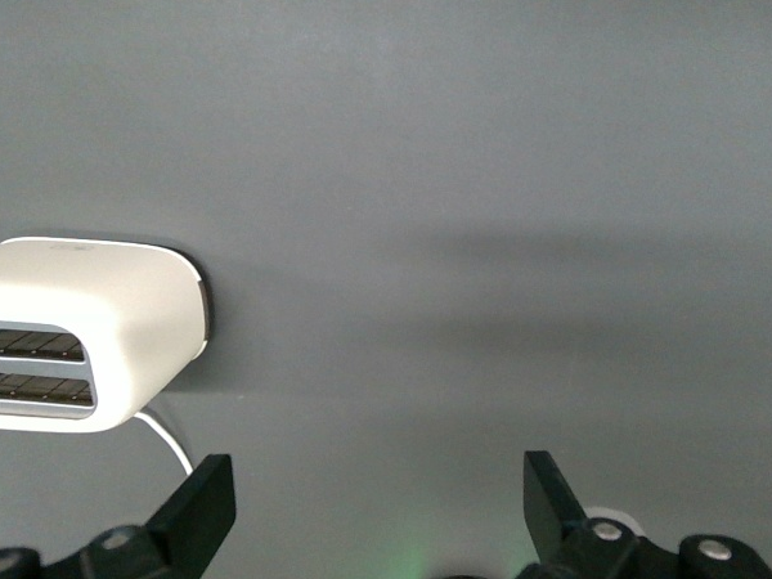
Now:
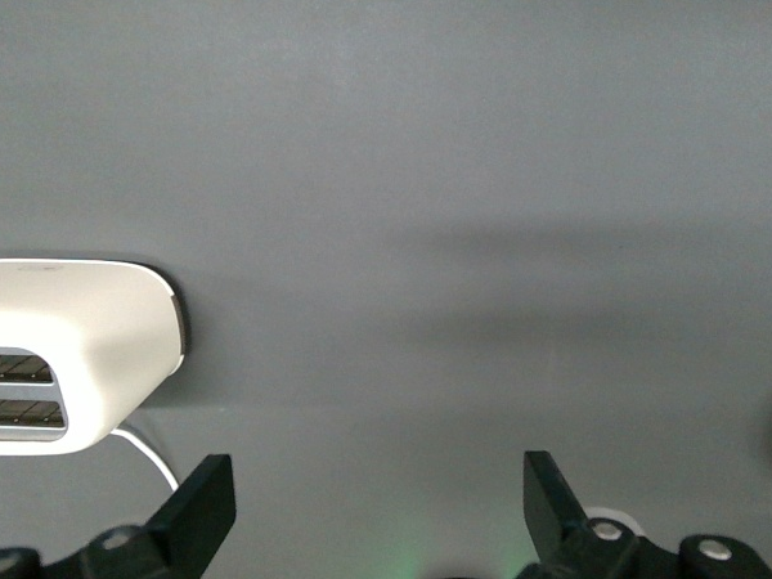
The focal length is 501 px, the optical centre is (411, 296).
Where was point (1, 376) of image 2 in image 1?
[33, 352]
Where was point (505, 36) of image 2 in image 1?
[546, 36]
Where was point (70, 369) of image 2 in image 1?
[102, 349]
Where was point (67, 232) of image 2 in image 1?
[98, 213]
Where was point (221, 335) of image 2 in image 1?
[245, 322]
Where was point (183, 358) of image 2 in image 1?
[206, 343]
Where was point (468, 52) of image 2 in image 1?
[509, 50]
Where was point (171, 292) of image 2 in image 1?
[198, 278]
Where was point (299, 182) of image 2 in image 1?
[331, 173]
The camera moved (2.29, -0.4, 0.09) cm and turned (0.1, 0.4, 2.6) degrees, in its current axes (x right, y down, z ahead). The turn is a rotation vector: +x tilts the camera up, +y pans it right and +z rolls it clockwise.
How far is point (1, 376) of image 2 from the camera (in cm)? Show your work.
Same point in image 1: (33, 352)
Lens distortion: small
With the camera's turn undone = (33, 352) rotated by (-0.1, -0.4, -2.6) degrees = (30, 370)
Parallax in x = 30 - 1 = 29 px
Pixels from centre = 30 - 411 = -381 px
Depth = (focal length × move right - pixels from centre × move ahead) / parallax = (501 × 2.29 - (-381) × 0.09) / 29 = (1147.29 - (-34.29)) / 29 = 1181.58 / 29 = 40.7 cm
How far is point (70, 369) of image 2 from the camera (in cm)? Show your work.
Same point in image 1: (102, 349)
Lens distortion: small
With the camera's turn undone = (102, 349) rotated by (-0.1, -0.4, -2.6) degrees = (100, 364)
Parallax in x = 100 - 70 = 30 px
Pixels from centre = 100 - 411 = -311 px
Depth = (focal length × move right - pixels from centre × move ahead) / parallax = (501 × 2.29 - (-311) × 0.09) / 30 = (1147.29 - (-27.99)) / 30 = 1175.28 / 30 = 39.2 cm
